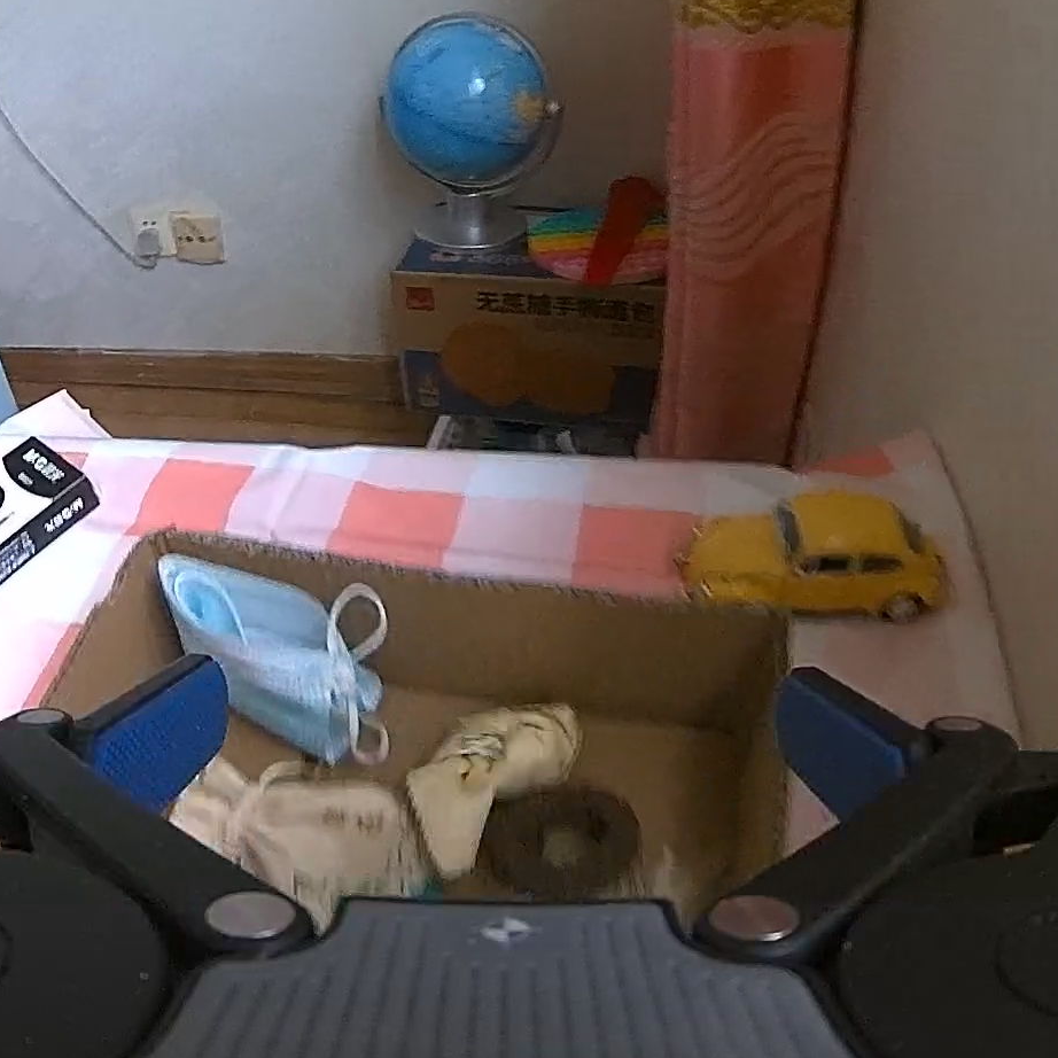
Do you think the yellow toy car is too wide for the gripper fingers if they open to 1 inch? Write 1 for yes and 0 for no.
1
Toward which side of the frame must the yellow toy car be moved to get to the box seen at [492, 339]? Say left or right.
left
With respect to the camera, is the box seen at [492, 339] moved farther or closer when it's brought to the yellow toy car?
closer
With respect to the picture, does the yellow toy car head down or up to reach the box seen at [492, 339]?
up
